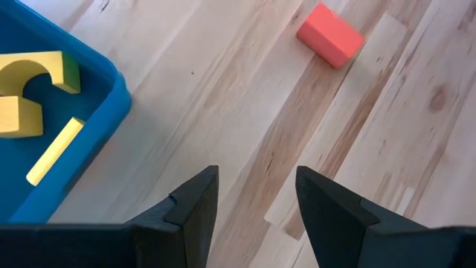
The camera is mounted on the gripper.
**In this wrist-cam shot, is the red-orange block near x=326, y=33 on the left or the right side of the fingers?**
right

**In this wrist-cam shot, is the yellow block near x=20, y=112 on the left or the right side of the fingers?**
left

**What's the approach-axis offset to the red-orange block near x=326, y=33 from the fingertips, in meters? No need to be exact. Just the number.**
0.17

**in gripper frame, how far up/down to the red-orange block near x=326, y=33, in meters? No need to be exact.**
0.07 up

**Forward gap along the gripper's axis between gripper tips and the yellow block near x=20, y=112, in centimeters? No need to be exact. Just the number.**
10

